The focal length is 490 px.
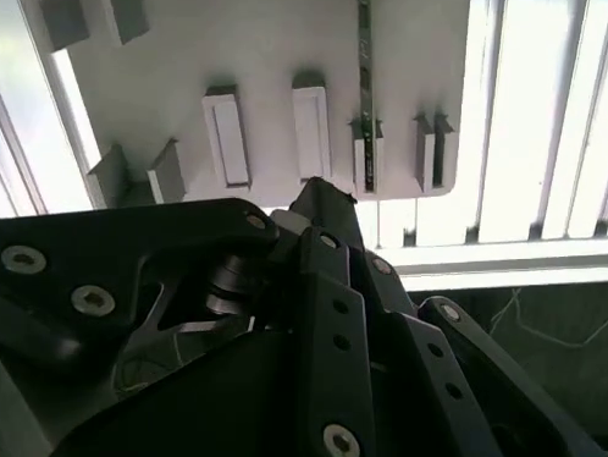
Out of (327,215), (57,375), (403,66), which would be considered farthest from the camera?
(403,66)

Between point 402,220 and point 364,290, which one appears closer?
point 364,290

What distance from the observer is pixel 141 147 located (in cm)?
28.0

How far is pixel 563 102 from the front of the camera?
268 mm

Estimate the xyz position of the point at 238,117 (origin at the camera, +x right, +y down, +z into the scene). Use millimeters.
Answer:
(-35, -60, 261)

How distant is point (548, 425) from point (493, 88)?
0.213 meters

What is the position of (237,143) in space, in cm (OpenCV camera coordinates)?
(-3.7, -4.7, 26.8)

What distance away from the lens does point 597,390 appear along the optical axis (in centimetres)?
161.1

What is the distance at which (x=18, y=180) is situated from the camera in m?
0.302

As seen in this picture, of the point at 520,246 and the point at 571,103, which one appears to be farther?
the point at 520,246

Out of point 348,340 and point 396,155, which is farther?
point 396,155

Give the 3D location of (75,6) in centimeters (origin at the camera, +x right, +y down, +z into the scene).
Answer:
(-11.3, -10.9, 23.5)

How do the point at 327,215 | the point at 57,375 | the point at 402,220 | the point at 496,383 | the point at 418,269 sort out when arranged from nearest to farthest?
the point at 57,375
the point at 496,383
the point at 327,215
the point at 402,220
the point at 418,269

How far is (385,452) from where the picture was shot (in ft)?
0.250

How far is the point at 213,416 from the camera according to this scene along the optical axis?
0.069 m

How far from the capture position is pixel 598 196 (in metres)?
0.297

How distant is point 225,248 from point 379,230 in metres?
0.219

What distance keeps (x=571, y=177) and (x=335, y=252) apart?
231 millimetres

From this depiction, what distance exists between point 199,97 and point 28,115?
0.350ft

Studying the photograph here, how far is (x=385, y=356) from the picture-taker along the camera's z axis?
0.101 metres

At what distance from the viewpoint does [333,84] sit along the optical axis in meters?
0.258

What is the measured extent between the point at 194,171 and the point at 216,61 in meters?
0.066

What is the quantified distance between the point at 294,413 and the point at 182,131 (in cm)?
23.1
